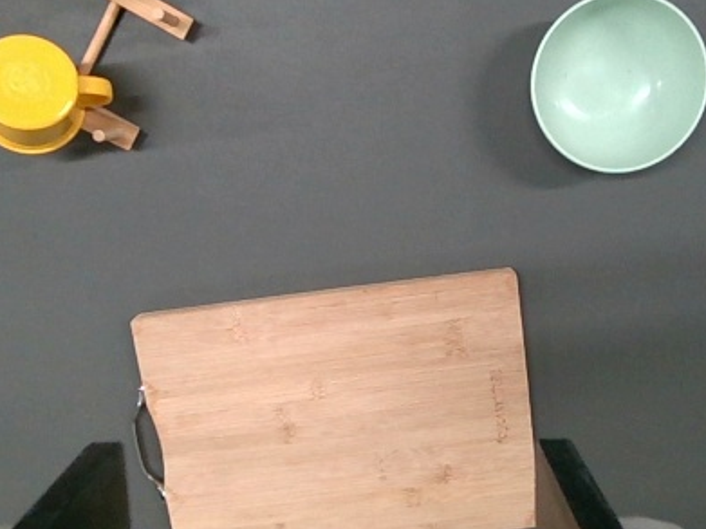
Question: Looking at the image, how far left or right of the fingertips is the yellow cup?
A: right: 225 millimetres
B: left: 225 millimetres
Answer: B: left: 225 millimetres

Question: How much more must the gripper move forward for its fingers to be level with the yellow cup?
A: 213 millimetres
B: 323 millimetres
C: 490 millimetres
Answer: B: 323 millimetres

